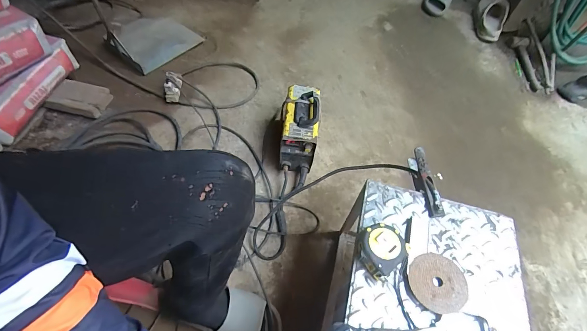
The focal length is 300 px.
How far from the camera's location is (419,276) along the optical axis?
519mm

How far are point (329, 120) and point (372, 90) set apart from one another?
0.238 metres

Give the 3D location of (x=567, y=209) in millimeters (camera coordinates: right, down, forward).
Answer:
(896, 145, 989)

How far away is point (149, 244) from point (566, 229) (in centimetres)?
118.8

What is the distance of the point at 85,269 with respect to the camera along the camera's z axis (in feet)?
1.079

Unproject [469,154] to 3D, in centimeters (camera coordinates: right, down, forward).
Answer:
(61.8, -3.7, 106.2)

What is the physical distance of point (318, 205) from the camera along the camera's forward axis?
0.923 meters

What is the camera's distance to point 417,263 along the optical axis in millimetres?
530

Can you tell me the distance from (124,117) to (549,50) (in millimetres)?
1882

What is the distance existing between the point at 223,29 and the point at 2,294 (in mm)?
1209

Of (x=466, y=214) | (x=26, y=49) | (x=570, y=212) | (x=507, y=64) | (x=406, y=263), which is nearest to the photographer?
(x=406, y=263)

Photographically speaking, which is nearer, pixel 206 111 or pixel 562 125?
pixel 206 111

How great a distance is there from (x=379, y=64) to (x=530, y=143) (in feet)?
2.131

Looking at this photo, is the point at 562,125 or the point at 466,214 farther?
the point at 562,125

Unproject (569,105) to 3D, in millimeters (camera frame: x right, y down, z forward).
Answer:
(1196, -261, 1308)

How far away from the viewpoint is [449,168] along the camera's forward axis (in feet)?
3.400

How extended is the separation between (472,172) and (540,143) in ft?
1.238

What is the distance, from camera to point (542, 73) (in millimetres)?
1371

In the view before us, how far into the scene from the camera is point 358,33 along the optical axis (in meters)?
1.451

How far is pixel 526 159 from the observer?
3.635 feet

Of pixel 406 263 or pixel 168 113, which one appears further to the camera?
pixel 168 113

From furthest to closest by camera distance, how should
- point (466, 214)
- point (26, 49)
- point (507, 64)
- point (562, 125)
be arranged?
point (507, 64), point (562, 125), point (26, 49), point (466, 214)

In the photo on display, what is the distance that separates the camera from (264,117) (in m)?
1.081
